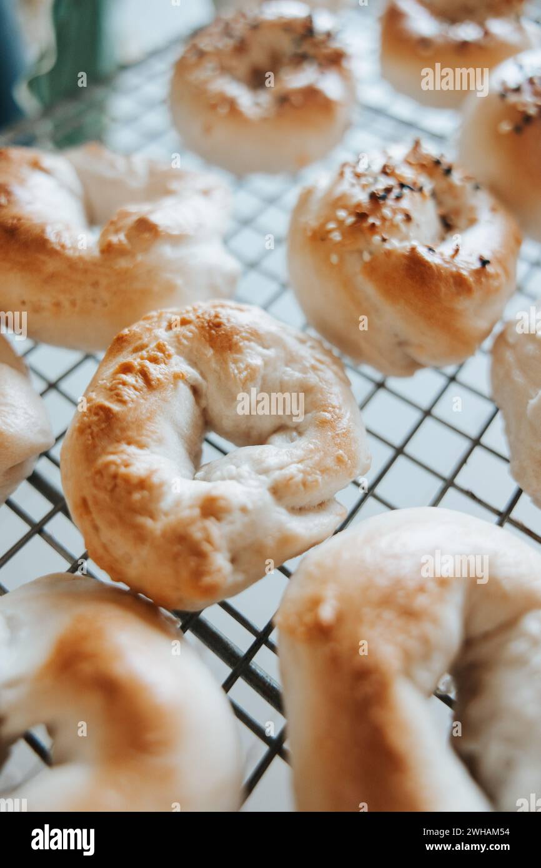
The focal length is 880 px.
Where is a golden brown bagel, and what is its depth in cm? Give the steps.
Pixel: (230, 491)
Opposite edges: (102, 567), (313, 340)
Apparent size = √((313 - 102)² + (567 - 340)²) = 310 px
Real size ≈ 10.0 cm
Distance = focal length × real size / apparent size = 880 × 10.0 / 310 = 28.4 cm
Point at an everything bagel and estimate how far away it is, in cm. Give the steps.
Pixel: (403, 260)
Opposite edges: (292, 216), (505, 301)
Apparent size = √((505 - 292)² + (301 - 216)²) = 229 px
Real size ≈ 8.5 cm
Distance = focal length × real size / apparent size = 880 × 8.5 / 229 = 32.7 cm
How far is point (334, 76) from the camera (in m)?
0.413
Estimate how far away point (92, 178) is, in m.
0.376
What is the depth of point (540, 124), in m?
0.362
